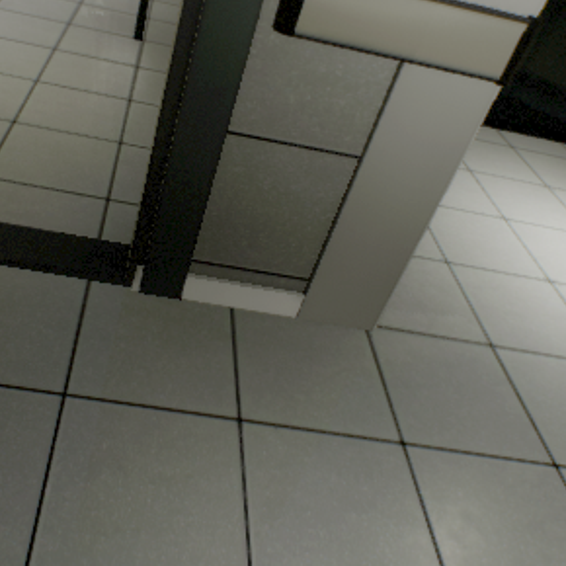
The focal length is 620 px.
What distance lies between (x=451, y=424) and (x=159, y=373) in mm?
936

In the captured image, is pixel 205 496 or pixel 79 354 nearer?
pixel 205 496

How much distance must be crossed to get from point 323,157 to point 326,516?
986 mm

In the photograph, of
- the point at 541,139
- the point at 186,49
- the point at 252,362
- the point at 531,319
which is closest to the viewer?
the point at 186,49

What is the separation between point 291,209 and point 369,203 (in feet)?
0.79

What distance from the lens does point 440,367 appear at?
2.31 meters

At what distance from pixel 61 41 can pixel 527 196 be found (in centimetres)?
290

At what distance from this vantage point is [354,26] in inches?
62.5

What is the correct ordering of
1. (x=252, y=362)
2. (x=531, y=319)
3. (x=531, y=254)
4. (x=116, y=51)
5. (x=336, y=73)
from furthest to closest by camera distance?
1. (x=116, y=51)
2. (x=531, y=254)
3. (x=531, y=319)
4. (x=252, y=362)
5. (x=336, y=73)

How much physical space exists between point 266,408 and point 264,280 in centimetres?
46

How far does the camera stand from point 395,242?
2.09 meters

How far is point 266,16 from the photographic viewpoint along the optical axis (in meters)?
1.58

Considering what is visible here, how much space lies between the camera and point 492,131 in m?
4.43

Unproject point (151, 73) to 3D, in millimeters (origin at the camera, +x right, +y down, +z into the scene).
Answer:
(-804, -1273, 3577)

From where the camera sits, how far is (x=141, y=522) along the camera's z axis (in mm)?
1525

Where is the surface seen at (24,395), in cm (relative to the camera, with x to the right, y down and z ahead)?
(-71, 30, 166)

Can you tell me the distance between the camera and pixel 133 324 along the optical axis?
199 cm

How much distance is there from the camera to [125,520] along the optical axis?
151 centimetres

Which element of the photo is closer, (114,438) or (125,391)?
(114,438)

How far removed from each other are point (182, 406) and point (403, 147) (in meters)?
0.99

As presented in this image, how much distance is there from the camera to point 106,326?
6.38 feet

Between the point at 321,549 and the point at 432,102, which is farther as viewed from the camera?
the point at 432,102

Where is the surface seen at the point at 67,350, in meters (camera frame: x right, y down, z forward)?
(-0.65, 0.19, 1.82)
